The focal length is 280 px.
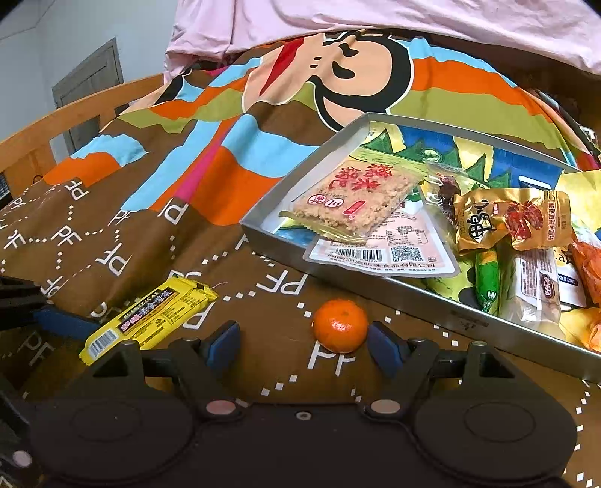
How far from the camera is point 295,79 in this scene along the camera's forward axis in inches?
14.23

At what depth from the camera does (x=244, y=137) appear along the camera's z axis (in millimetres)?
284

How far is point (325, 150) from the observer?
29.3cm

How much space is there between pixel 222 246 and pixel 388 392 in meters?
0.204

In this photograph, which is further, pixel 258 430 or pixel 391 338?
pixel 391 338

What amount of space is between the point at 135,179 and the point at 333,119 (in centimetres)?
27.4

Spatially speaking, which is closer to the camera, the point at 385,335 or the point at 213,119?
the point at 385,335

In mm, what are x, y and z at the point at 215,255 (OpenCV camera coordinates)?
(-75, -3, 232)

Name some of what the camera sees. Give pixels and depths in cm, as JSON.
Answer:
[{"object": "rice cake pack", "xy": [349, 203], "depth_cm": 21.4}, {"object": "small orange mandarin", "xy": [340, 324], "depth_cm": 15.7}, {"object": "gold pouch", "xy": [507, 221], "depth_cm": 16.1}, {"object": "metal tray", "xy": [488, 322], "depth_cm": 12.9}]

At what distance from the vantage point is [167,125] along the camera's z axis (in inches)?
16.85

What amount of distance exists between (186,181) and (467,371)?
0.254 metres

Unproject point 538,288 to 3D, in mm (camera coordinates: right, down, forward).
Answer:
(145, 18, 127)

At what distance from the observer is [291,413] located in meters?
0.055

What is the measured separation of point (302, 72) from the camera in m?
0.375

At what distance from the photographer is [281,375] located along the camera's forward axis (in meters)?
0.151

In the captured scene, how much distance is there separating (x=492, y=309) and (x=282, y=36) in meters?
0.663

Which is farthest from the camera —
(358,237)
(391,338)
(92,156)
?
(92,156)

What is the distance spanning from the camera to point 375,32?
41.2 cm
